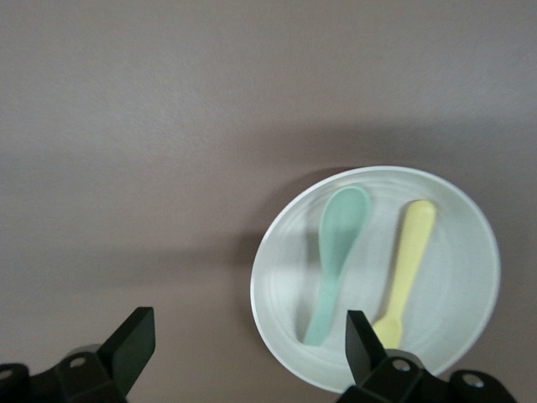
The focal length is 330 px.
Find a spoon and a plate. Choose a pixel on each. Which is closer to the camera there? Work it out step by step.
Spoon: pixel (346, 213), depth ≈ 25.2 cm
Plate: pixel (454, 294), depth ≈ 28.3 cm
Comparison: 25.2 < 28.3
Closer: spoon
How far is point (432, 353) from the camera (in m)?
0.29
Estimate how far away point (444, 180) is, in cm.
26.7
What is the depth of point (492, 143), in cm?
26.0
